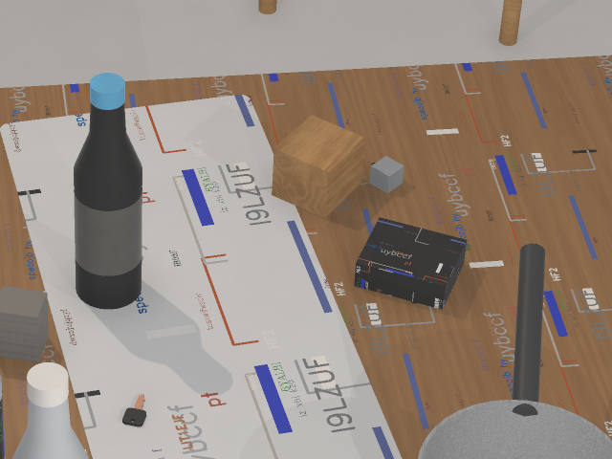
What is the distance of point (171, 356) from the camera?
2.034 metres

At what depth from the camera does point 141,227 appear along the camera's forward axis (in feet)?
6.711

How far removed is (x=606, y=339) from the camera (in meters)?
2.080

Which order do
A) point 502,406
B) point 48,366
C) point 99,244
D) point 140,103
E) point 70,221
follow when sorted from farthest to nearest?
point 140,103 → point 70,221 → point 99,244 → point 502,406 → point 48,366

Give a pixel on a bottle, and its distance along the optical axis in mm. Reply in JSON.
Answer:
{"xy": [108, 203], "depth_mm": 1997}

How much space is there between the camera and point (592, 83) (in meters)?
2.381

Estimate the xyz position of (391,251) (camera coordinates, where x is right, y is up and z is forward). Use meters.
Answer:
(0.079, -0.020, 2.113)

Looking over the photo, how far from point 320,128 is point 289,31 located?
1.388m

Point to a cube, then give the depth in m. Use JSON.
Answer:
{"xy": [386, 174], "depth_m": 2.212}

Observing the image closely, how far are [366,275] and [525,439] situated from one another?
0.275 meters

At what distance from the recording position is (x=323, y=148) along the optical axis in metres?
2.181

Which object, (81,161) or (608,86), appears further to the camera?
(608,86)

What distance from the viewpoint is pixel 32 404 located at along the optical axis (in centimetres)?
168.0

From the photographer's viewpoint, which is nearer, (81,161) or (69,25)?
(81,161)

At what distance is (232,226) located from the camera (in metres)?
2.175

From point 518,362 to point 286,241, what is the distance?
337 mm

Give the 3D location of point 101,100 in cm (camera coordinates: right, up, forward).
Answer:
(-17.3, 10.9, 194.5)

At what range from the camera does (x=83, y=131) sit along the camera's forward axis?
227.5 centimetres
